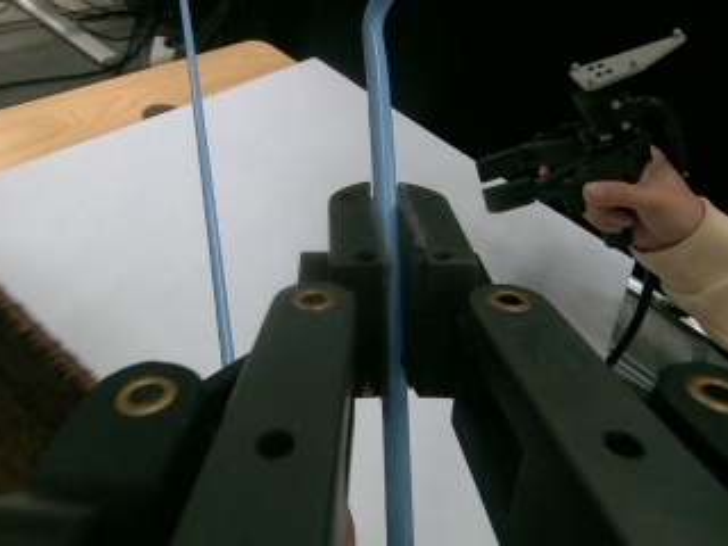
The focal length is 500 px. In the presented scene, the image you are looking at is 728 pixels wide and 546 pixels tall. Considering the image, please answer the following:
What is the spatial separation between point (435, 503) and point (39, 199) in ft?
1.24

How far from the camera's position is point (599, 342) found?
48.6 centimetres

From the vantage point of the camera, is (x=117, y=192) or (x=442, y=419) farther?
(x=117, y=192)

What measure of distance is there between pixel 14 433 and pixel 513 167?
43.3cm

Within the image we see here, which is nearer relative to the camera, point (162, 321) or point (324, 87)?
point (162, 321)

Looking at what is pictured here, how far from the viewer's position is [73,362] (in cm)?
19.4

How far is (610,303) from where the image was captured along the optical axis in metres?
0.53

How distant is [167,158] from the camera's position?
0.46 m

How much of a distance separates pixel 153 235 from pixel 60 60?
1.59m

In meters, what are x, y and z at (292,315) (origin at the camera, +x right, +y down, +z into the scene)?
(-0.011, 0.006, 0.074)

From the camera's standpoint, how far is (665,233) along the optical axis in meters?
0.41

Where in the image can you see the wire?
(381,117)

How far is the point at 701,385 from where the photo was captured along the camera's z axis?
2.52 inches

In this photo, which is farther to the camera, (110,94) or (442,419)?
(110,94)

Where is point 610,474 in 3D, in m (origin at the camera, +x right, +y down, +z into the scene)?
(0.024, 0.020, 0.049)

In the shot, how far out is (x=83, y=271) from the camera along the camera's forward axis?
357mm

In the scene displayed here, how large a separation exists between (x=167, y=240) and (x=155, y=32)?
1775 millimetres

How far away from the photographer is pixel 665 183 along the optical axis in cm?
39.7
